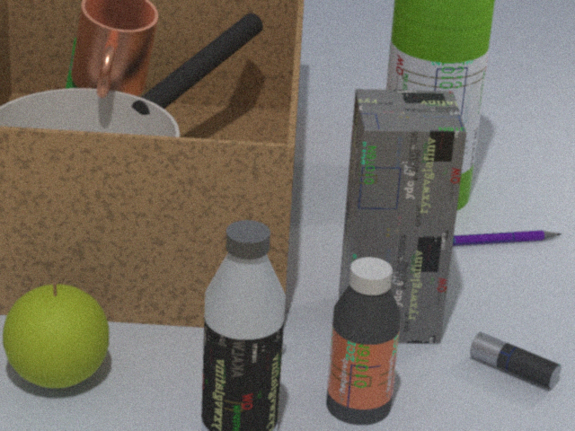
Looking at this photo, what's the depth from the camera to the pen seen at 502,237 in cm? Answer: 138 centimeters
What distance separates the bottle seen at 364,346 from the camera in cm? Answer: 111 centimeters
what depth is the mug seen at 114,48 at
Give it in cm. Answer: 135 centimeters
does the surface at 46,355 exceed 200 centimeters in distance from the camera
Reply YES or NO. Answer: NO
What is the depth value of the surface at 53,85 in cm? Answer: 158 centimeters
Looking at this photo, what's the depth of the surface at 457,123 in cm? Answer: 115 centimeters
